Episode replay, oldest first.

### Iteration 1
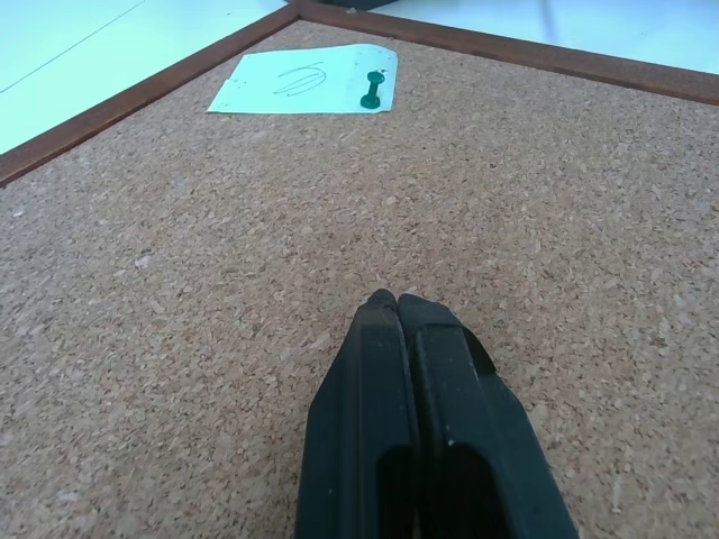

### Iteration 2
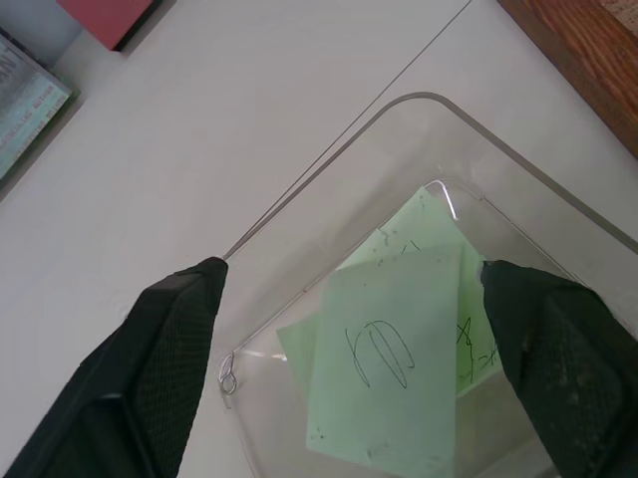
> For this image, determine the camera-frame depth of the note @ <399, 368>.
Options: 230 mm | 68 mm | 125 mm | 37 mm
125 mm
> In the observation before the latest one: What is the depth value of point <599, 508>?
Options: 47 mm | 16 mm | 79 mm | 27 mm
79 mm
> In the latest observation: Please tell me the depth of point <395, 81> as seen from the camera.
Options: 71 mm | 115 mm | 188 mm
188 mm
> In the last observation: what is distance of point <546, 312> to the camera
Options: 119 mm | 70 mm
70 mm
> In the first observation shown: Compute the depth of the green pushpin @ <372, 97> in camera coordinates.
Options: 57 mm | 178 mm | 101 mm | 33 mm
178 mm
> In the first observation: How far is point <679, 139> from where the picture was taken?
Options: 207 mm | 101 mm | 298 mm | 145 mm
145 mm
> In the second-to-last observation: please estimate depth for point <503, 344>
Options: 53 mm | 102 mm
102 mm
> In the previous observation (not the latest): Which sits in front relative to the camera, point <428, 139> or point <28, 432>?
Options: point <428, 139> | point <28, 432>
point <28, 432>
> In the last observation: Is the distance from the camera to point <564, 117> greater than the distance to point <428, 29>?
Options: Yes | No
No
